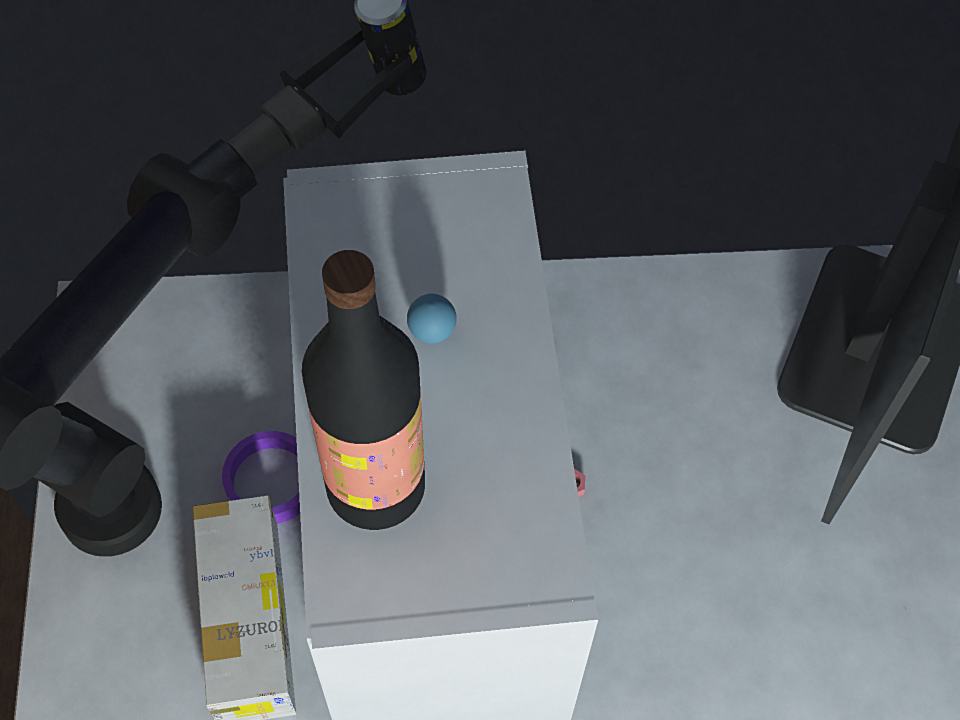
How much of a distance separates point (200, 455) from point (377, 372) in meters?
0.60

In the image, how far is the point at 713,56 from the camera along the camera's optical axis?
2611 mm

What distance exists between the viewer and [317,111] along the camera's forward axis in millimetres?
1396

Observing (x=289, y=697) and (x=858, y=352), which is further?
(x=858, y=352)

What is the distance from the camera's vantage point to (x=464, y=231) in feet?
3.85

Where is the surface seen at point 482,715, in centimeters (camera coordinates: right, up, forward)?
(0.2, -31.1, 121.3)

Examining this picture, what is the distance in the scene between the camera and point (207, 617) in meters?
1.26

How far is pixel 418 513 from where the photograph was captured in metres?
1.05

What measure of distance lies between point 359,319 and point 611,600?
0.62 m

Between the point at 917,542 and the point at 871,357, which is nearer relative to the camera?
the point at 917,542

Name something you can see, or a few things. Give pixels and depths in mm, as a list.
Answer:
- ball (431, 318): 1090 mm
- box (243, 611): 1262 mm

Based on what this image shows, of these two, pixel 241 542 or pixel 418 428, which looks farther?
pixel 241 542

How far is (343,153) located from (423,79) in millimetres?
1028

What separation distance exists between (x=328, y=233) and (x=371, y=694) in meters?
0.38

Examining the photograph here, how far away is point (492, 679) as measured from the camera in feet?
3.67

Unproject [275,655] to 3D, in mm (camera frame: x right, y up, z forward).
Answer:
(-183, -264, 1242)

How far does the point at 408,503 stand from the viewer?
1.03 metres

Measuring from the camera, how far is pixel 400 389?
0.88m
